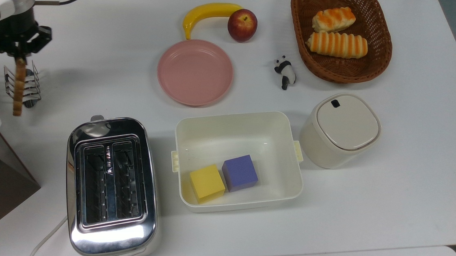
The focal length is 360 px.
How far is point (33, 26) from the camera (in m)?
0.66
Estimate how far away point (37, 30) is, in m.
0.67
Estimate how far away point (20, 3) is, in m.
0.57
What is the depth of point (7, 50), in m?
0.71
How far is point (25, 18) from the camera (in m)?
0.62
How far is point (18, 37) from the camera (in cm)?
67.5
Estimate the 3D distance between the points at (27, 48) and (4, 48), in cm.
4.2
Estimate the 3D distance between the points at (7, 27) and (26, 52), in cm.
10.5
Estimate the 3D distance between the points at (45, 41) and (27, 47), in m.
0.04
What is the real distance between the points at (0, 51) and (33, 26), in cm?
9.4
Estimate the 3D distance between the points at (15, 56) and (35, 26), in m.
0.10
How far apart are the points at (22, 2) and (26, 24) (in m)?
0.06
